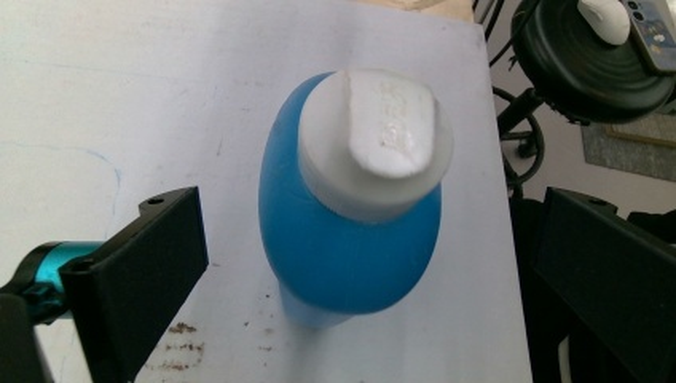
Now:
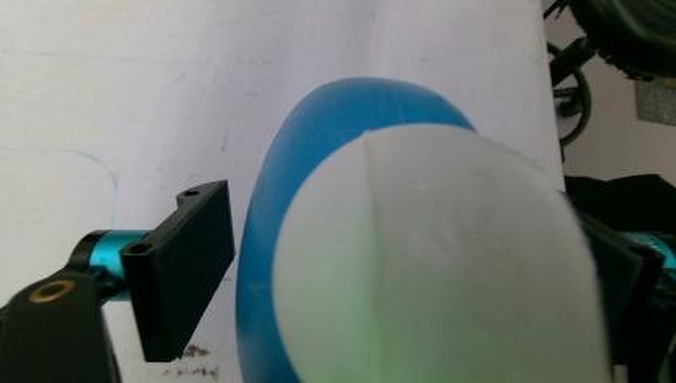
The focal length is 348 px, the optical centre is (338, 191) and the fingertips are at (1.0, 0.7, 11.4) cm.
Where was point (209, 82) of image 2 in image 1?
[208, 97]
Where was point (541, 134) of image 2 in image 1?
[488, 152]
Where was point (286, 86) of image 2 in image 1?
[275, 104]
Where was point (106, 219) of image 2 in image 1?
[107, 209]
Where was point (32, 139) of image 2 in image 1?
[44, 137]
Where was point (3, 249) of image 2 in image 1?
[8, 233]
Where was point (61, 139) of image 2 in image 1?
[71, 138]
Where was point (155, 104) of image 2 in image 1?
[159, 113]
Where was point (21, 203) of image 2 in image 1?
[28, 192]
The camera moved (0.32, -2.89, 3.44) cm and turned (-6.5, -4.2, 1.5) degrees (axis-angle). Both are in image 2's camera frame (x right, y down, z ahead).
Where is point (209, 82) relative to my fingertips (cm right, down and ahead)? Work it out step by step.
Same point in image 1: (208, 97)
Lens distortion: small
Without the rotation = (208, 97) rotated by (6.5, 4.2, -1.5) degrees = (229, 59)
Parallax in y = 59 − 82 = -23 px
Pixels from centre = 59 − 191 = -132 px
Depth = (focal length × move down − pixels from centre × move ahead) / parallax = (348 × (-2.89) − (-132) × 3.44) / (-23) = (-1005.72 − (-454.08)) / (-23) = -551.64 / (-23) = 24.0 cm
Right of the camera = (x − centre x) × depth / focal length = (209 − 338) × 24.0 / 348 = -8.9 cm
Down from the camera = (y − centre y) × depth / focal length = (82 − 191) × 24.0 / 348 = -7.5 cm
Offset = (right, down, depth) − fingertips = (-8.9, -7.5, 24.0) − (1.0, 0.7, 11.4) = (-9.9, -8.2, 12.6) cm
Between the fingers? no
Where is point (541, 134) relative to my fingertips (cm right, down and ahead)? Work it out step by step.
Same point in image 1: (488, 152)
Lens distortion: small
Without the rotation = (488, 152) rotated by (6.5, 4.2, -1.5) degrees = (521, 105)
Parallax in y = 105 − 134 = -29 px
Pixels from centre = 105 − 191 = -86 px
Depth = (focal length × move down − pixels from centre × move ahead) / parallax = (348 × (-2.89) − (-86) × 3.44) / (-29) = (-1005.72 − (-295.84)) / (-29) = -709.88 / (-29) = 24.5 cm
Right of the camera ≈ 14.4 cm
Down from the camera ≈ -4.1 cm
Offset = (right, down, depth) − fingertips = (14.4, -4.1, 24.5) − (1.0, 0.7, 11.4) = (13.4, -4.8, 13.1) cm
Between the fingers? no
